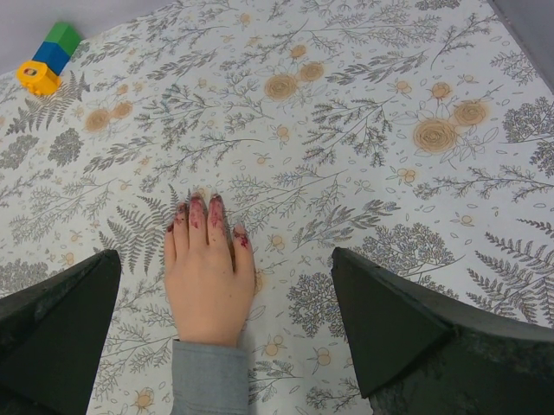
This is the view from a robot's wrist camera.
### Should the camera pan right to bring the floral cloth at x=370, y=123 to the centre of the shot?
yes

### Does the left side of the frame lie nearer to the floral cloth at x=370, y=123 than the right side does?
no

